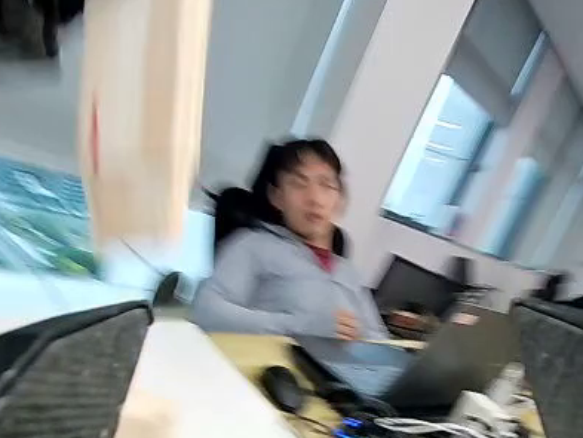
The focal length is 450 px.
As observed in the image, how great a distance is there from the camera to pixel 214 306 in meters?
1.038

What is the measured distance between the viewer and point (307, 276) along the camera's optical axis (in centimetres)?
115.8

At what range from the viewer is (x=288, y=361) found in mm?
830

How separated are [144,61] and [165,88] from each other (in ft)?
0.049

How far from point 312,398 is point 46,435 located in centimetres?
69.8

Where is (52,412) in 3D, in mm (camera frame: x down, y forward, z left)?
(29, 68, 36)

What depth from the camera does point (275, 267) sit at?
1.143 metres

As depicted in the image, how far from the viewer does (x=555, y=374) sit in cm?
7.4

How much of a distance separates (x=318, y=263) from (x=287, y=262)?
0.096 m

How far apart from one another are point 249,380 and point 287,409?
86 millimetres

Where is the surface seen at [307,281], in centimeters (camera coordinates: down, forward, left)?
(16.1, 114.8, -4.2)

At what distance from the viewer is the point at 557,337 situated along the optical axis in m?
0.075

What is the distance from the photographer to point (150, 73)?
195mm

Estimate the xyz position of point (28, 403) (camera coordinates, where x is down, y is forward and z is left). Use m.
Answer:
(0.026, 0.063, 0.036)

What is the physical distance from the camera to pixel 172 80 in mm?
190

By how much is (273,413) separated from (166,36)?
56.8cm

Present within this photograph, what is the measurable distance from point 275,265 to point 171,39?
97.6 centimetres

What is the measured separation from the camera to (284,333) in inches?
40.76
